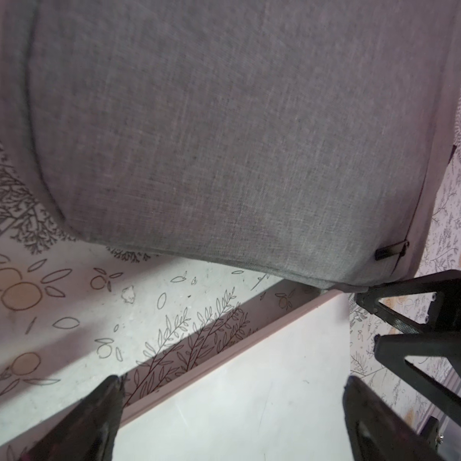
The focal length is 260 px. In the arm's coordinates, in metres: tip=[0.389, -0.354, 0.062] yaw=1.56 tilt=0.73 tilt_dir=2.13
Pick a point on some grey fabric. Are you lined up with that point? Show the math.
Grey fabric: pixel (238, 133)
Going straight down, the gripper lands at: (185, 333)
Error right in the image ≈ 0.009 m
Error up in the image ≈ 0.087 m
Image right, in the arm's axes = (cos(yaw), sin(yaw)) = (cos(1.56), sin(1.56)) = (0.011, 1.000)
Image up, in the arm's axes = (-sin(yaw), cos(yaw)) = (-1.000, 0.011)
Move = error right × image right + error up × image up = 0.009 × (0.011, 1.000) + 0.087 × (-1.000, 0.011) = (-0.087, 0.010) m
New position = tip + move = (0.389, -0.354) + (-0.087, 0.010) = (0.302, -0.344) m
Length of the move = √((-0.087)² + 0.010²) = 0.088 m
Lined up (within 0.02 m)? 0.088 ≥ 0.02, so no
